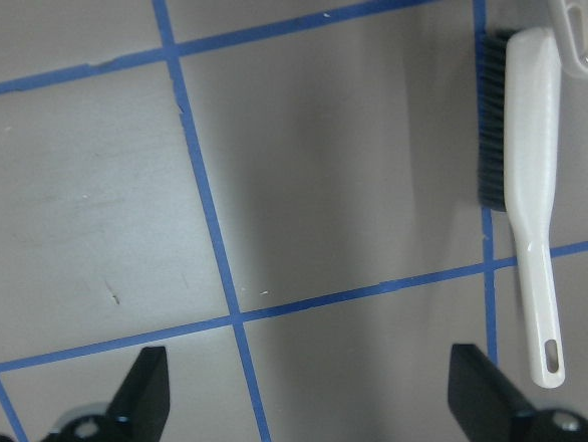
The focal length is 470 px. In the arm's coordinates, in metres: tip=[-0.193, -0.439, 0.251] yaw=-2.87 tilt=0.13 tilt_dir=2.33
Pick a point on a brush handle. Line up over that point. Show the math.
Brush handle: pixel (533, 65)
Where the gripper would land: (275, 190)
Gap right in the picture ≈ 0.182 m
Gap up in the picture ≈ 0.095 m
Picture right, in the arm's axes = (cos(yaw), sin(yaw)) = (cos(-2.87), sin(-2.87)) = (-0.963, -0.268)
Picture up, in the arm's axes = (-sin(yaw), cos(yaw)) = (0.268, -0.963)
Move = gap right * picture right + gap up * picture up = 0.182 * (-0.963, -0.268) + 0.095 * (0.268, -0.963) = (-0.150, -0.140) m
New position = tip + move = (-0.193, -0.439) + (-0.150, -0.140) = (-0.343, -0.579) m
Length of the move = sqrt((-0.150)^2 + (-0.140)^2) = 0.205 m
Already lined up (within 0.02 m)? 0.205 >= 0.02, so no
